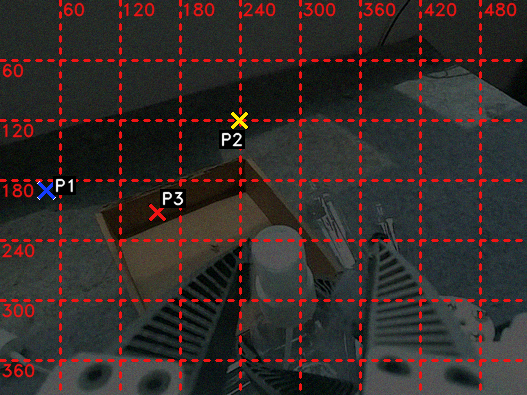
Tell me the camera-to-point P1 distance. 0.38 meters
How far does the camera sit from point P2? 0.48 meters
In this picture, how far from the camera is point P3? 0.36 meters
